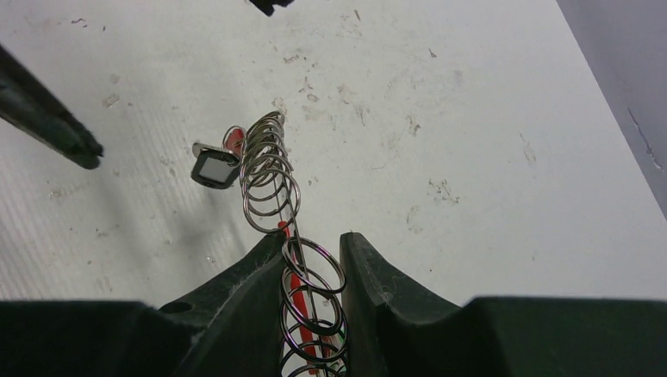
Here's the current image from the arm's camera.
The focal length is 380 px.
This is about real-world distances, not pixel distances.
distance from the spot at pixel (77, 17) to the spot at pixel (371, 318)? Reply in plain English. The distance separating the spot at pixel (77, 17) and the spot at pixel (371, 318) is roughly 11.9 in.
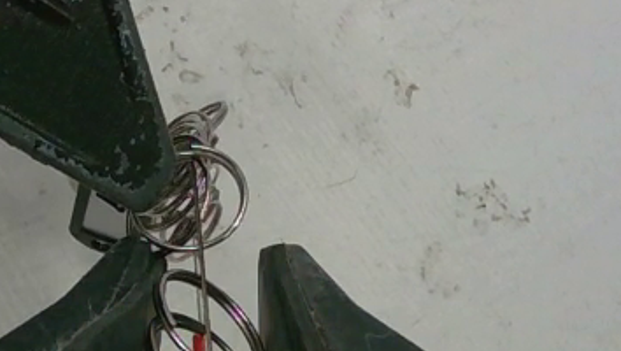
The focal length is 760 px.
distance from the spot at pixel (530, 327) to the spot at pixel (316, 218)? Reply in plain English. The distance separating the spot at pixel (530, 327) and the spot at pixel (316, 218) is roughly 4.2 in.
